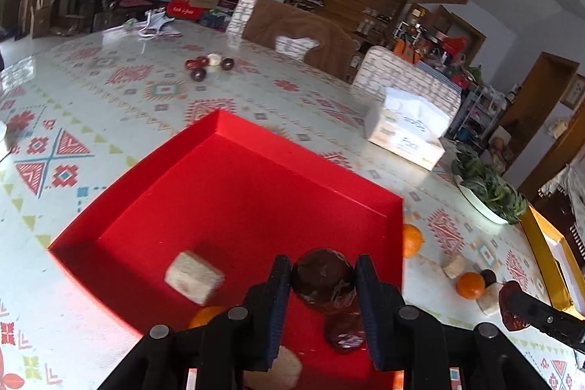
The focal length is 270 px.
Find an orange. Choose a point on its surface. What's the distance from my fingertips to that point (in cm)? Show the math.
Where the fingertips would meet: pixel (322, 262), depth ≈ 13.1 cm
Orange: pixel (414, 240), depth ≈ 26.2 cm
Forward = object depth − fingertip depth = 26.2 − 13.1 = 13.1 cm
Right of the fingertips ≈ 9.5 cm
Down from the fingertips ≈ 1.4 cm
Straight-line distance = √(forward² + right² + down²) = √(13.1² + 9.5² + 1.4²) = 16.2 cm
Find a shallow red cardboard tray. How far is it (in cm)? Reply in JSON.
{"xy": [232, 193], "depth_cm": 24.0}
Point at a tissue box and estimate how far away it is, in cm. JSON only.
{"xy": [394, 132], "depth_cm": 42.8}
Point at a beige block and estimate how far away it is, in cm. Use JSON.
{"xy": [191, 275], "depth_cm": 14.3}
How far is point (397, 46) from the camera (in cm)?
222.5
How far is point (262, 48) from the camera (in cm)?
64.7
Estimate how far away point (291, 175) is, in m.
0.294
